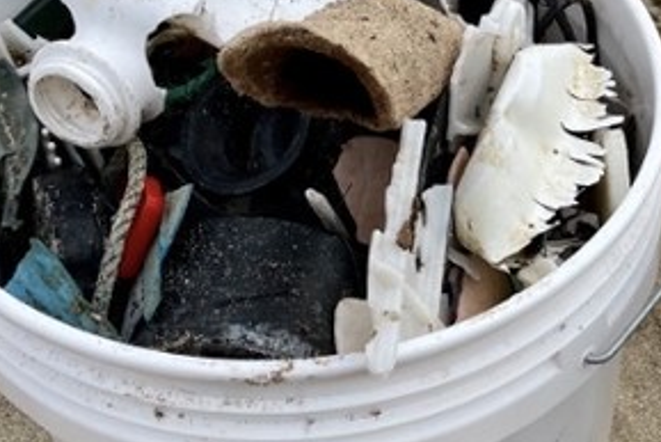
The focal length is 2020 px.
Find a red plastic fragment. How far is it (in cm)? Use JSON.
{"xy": [142, 227], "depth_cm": 92.1}
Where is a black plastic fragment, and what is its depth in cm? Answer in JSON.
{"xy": [250, 289], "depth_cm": 89.5}
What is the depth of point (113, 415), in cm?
86.6
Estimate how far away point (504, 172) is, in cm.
92.0
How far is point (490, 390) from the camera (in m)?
0.89
